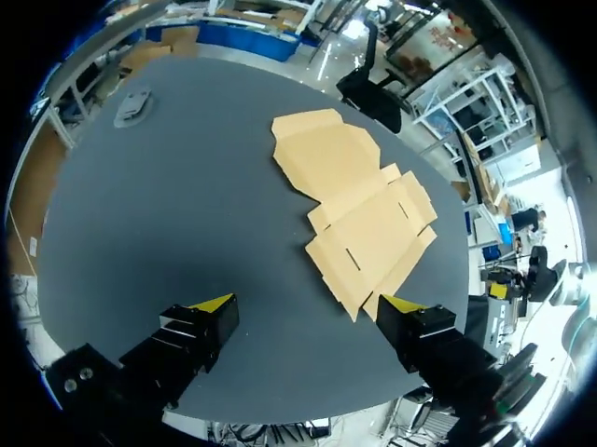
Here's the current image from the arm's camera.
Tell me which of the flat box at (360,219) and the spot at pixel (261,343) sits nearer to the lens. The spot at pixel (261,343).
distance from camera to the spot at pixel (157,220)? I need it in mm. Approx. 208 millimeters.
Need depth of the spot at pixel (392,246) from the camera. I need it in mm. Approx. 372 millimeters.
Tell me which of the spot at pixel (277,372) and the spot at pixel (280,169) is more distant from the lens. The spot at pixel (280,169).
